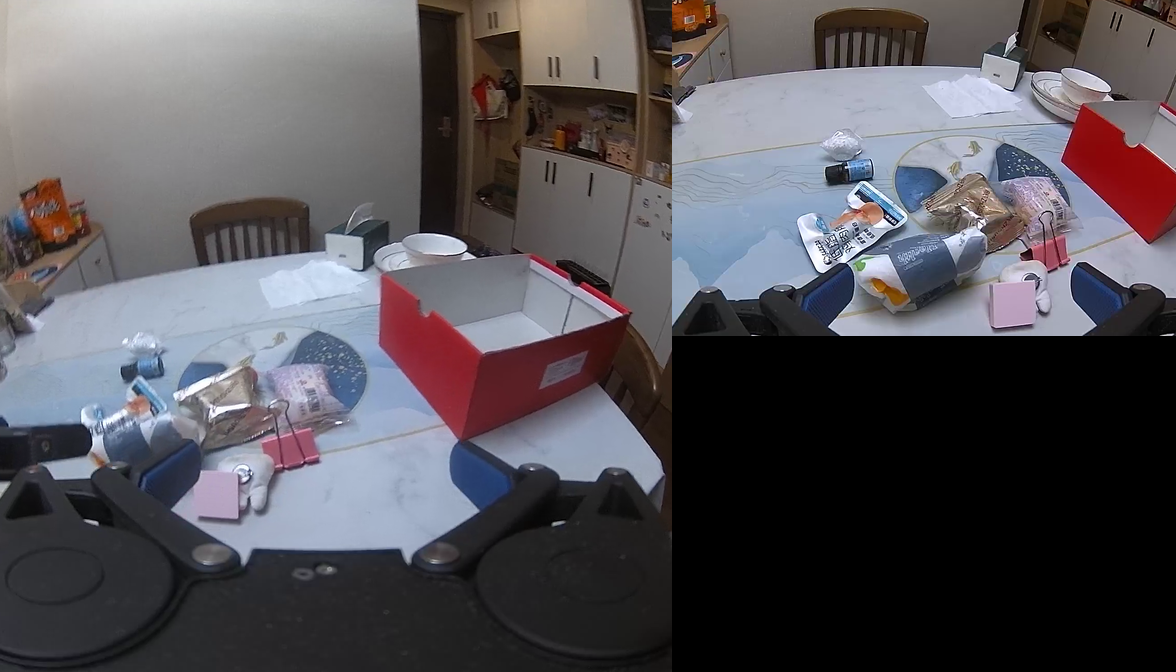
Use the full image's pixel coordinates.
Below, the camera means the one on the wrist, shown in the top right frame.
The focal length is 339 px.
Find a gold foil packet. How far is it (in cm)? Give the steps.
Pixel: (967, 208)
Edge pixels: (948, 186), (1001, 247)
Size in pixels = √((1001 - 948)² + (247 - 186)²) = 81 px
True size ≈ 9.3 cm
Distance = focal length × true size / size in pixels = 339 × 9.3 / 81 = 38.9 cm
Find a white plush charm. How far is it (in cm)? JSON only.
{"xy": [1029, 275], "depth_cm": 32.1}
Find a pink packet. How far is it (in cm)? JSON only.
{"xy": [1041, 201], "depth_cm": 39.5}
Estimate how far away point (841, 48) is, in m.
1.251
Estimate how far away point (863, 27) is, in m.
1.216
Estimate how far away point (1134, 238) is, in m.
0.434
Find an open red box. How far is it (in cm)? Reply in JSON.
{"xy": [1143, 188], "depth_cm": 42.4}
